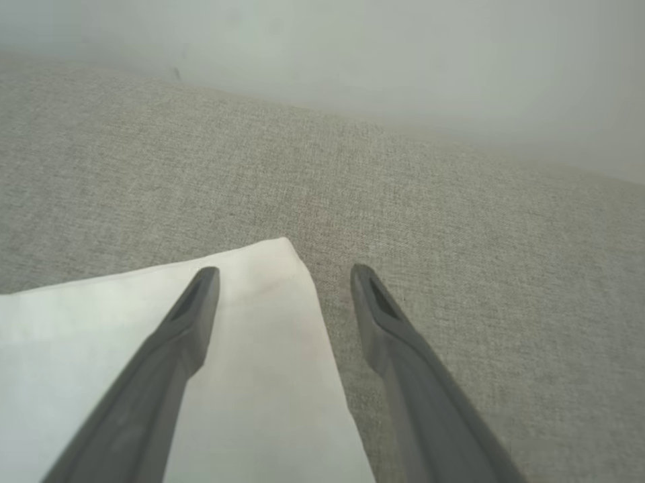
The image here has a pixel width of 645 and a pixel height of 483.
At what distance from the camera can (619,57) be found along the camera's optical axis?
0.856ft

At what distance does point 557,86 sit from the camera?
28.6cm

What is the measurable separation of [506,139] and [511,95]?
45 millimetres

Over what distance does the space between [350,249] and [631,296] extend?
11.1 centimetres

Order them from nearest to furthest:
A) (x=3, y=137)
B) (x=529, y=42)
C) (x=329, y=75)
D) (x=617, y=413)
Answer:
1. (x=617, y=413)
2. (x=3, y=137)
3. (x=529, y=42)
4. (x=329, y=75)

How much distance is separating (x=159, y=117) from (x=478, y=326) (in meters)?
0.160

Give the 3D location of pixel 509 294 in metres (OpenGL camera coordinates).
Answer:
(0.067, -0.019, -0.120)

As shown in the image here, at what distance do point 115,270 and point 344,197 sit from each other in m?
0.088

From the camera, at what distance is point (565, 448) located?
9.4 cm

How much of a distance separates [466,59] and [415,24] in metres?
0.051

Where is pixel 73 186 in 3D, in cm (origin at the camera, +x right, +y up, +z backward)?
(-9.6, 2.2, -12.0)

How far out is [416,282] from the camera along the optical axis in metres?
0.117

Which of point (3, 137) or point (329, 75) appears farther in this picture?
point (329, 75)

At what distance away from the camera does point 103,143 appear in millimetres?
136

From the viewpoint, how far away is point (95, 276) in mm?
101

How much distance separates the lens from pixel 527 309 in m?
0.118

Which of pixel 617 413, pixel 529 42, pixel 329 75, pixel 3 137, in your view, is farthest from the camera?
pixel 329 75

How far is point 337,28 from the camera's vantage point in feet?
0.903

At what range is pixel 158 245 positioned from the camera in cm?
11.0

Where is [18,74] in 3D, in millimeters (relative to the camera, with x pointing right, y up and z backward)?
(-158, 88, -159)

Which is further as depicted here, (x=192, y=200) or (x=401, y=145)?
(x=401, y=145)

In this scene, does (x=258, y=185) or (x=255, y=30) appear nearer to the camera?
(x=258, y=185)

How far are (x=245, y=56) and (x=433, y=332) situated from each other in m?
0.298
